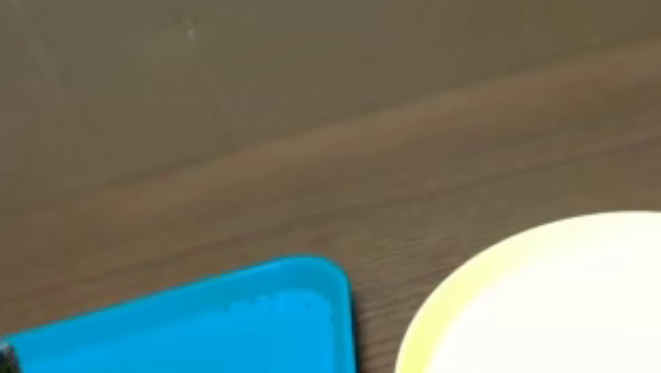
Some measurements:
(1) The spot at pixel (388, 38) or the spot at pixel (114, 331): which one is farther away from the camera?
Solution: spot at pixel (388, 38)
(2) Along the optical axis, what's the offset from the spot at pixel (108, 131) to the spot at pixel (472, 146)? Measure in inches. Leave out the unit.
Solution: -5.8
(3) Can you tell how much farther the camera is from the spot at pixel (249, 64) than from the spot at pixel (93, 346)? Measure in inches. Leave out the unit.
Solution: 6.7
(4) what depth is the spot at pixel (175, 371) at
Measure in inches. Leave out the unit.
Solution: 15.8
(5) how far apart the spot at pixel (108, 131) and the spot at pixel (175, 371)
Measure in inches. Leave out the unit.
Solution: 13.0
